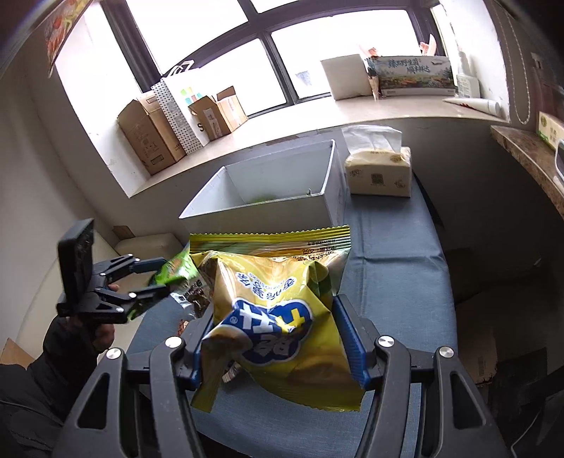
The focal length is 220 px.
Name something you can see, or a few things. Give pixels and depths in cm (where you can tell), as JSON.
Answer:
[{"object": "green packet", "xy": [174, 270], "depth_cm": 24.6}, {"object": "blue table", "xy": [394, 282], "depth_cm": 27.2}, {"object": "yellow chip bag", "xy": [278, 310], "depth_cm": 8.4}, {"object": "box", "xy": [261, 199]}, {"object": "shelf", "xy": [528, 152]}, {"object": "tissue pack", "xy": [380, 169], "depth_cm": 36.4}]

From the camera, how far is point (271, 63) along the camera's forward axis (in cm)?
75.1

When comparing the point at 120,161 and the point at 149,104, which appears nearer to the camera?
the point at 149,104

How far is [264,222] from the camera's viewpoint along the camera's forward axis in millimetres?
339

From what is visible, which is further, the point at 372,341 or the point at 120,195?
the point at 120,195

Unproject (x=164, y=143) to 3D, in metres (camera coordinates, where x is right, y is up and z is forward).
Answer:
(-0.514, 0.452, 0.806)

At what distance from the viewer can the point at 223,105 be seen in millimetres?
793

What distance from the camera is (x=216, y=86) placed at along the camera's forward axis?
907 millimetres

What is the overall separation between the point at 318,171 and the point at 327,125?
0.436 ft

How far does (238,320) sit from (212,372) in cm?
3.1

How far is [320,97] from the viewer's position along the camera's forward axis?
829mm

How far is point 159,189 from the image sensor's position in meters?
0.76

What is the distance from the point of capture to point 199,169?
2.119 ft

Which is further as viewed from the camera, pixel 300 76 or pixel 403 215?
pixel 300 76

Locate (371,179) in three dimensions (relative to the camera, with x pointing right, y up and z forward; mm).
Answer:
(186, 128, 389)

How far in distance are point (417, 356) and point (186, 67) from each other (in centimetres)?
121.1

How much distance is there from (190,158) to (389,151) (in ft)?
2.47

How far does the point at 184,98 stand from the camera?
75.1cm
